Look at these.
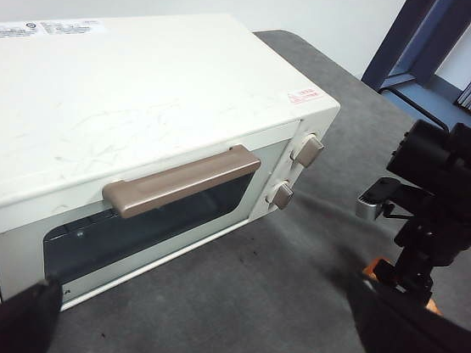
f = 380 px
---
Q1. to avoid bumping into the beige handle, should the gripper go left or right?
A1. right

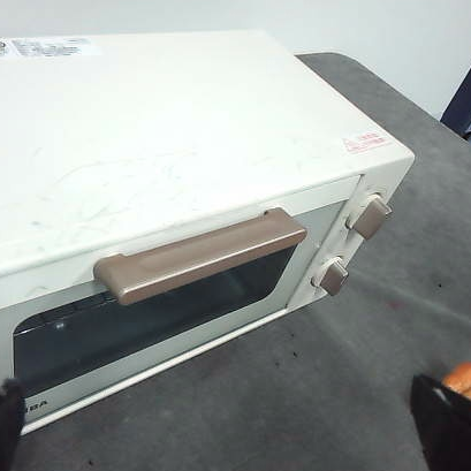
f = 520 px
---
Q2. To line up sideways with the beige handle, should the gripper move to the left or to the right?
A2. left

